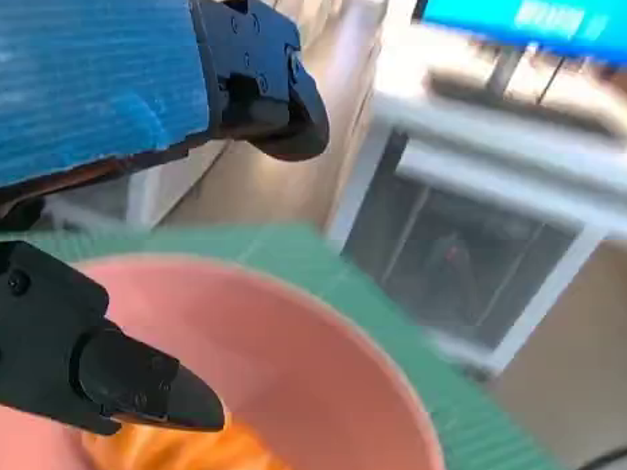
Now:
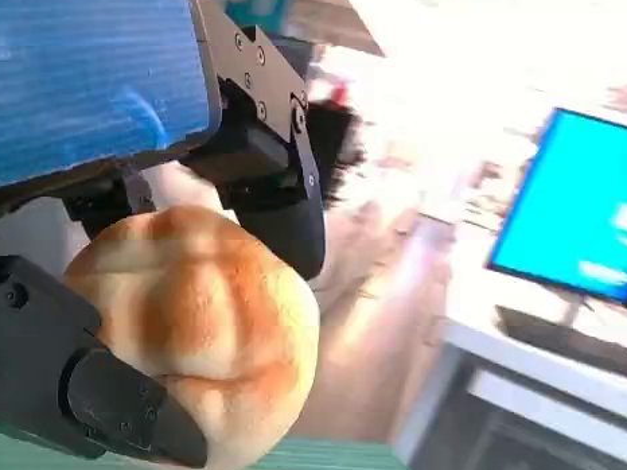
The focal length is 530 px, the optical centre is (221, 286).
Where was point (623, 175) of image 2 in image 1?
out of view
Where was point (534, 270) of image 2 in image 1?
[467, 18]
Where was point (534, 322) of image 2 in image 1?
[467, 79]
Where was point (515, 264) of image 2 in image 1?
[447, 15]
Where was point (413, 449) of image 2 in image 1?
[347, 234]
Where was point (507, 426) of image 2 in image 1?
[437, 198]
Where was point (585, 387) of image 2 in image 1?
[514, 146]
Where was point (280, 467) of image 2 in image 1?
[187, 262]
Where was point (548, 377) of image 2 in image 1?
[478, 141]
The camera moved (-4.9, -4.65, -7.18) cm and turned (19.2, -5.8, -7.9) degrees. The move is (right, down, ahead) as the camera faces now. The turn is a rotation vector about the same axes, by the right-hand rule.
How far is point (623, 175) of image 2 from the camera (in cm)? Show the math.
In image 1: out of view, so can't triangulate
Depth ≈ 94.9 cm
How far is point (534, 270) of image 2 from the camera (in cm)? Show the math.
In image 1: (467, 18)
Lens distortion: small
Without the rotation = (467, 18) rotated by (-19.2, 5.8, 7.9) degrees = (530, 243)
Disparity in y = 243 - 270 = -27 px
Pixels from centre = 243 - 286 = -43 px
Depth = (focal length × move down - pixels from centre × move ahead) / disparity = (530 × (-4.65) - (-43) × (-7.18)) / (-27) = (-2464.5 - 308.74) / (-27) = -2773.24 / (-27) = 102.7 cm
